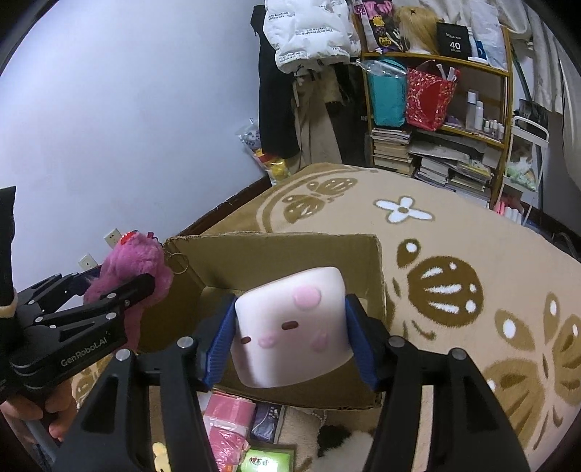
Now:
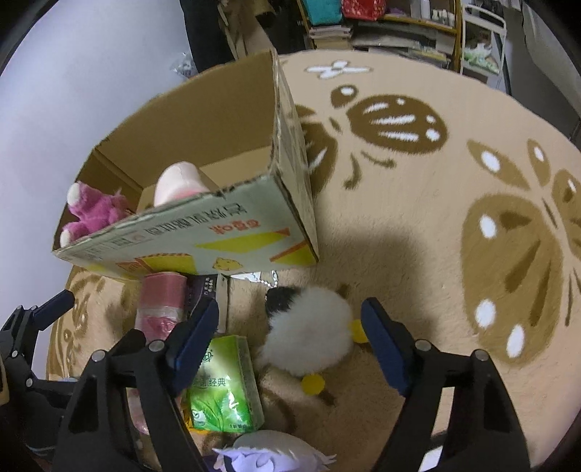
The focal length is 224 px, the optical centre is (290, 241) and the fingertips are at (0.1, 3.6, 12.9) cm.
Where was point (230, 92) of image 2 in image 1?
[327, 258]
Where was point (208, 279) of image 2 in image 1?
[273, 408]
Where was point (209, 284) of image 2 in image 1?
[274, 411]
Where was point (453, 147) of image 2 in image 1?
[483, 320]
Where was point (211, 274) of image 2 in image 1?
[276, 404]
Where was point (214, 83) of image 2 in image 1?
[317, 248]
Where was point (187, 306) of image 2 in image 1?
[252, 425]
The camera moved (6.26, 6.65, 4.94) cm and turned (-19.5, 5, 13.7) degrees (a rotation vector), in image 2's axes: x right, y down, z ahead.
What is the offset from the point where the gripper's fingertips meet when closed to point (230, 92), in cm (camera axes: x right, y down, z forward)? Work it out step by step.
Match in image 1: (327, 258)
Lens distortion: too large to triangulate
Estimated depth: about 16.0 cm
Right of the camera: about -5.3 cm
Down from the camera: about -13.0 cm
Offset = (right, down, depth) - fingertips = (-5.3, -13.0, 16.0) - (0.1, 3.6, 12.9) = (-5.4, -16.6, 3.1) cm
Between the fingers? no
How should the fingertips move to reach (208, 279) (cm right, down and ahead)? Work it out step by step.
Match in image 1: (273, 408)
Lens distortion: too large to triangulate
Estimated depth: about 16.7 cm
Right of the camera: about -6.5 cm
Down from the camera: about 3.1 cm
Offset = (right, down, depth) - fingertips = (-6.5, 3.1, 16.7) - (0.1, 3.6, 12.9) = (-6.6, -0.5, 3.8) cm
Between the fingers? no
